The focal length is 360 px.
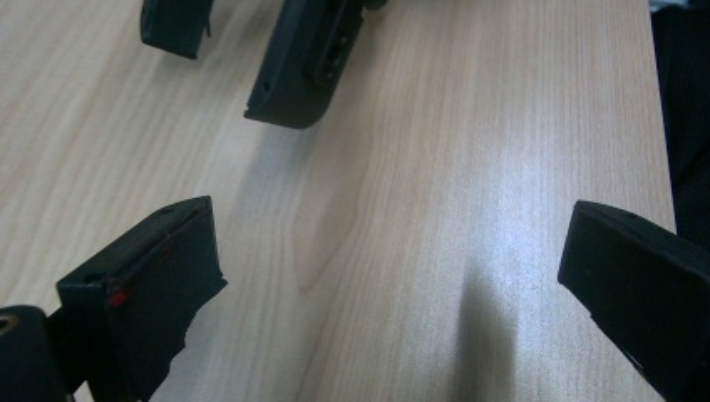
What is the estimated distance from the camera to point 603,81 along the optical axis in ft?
0.51

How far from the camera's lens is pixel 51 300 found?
0.13 metres

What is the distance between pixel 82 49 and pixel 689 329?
9.84 inches

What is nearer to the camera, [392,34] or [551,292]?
[551,292]

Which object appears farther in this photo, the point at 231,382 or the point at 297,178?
the point at 297,178

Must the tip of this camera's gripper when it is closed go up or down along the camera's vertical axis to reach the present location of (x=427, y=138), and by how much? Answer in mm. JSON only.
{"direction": "up", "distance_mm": 34}

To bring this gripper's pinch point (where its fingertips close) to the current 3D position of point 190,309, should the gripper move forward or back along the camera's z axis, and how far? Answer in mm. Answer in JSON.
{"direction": "back", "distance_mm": 42}

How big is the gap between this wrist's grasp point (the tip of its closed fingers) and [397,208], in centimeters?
2.7

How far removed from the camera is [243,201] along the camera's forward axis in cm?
14.4

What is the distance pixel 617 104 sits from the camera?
15.2 cm

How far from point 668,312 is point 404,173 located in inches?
3.68

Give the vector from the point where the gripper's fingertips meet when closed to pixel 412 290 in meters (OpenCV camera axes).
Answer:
(0.011, 0.024, 0.013)

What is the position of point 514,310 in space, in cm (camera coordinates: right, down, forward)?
(5.4, 3.7, 12.2)

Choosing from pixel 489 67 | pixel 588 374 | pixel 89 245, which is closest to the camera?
pixel 588 374

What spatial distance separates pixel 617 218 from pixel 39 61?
0.25 metres

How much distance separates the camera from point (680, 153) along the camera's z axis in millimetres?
192

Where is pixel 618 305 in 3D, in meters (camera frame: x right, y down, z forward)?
(0.055, 0.022, 0.076)

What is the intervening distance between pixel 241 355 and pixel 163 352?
65 mm

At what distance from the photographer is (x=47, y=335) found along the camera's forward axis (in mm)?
48

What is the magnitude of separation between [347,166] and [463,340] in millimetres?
77

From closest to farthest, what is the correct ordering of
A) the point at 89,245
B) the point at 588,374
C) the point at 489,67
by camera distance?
the point at 588,374
the point at 89,245
the point at 489,67

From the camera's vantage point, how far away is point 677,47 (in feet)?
0.68

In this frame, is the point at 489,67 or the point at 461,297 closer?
the point at 461,297

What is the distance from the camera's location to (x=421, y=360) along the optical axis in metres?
0.12

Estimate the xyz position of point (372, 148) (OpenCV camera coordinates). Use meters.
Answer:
(0.007, -0.022, 0.150)

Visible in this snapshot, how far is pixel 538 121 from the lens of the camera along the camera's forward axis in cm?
15.1
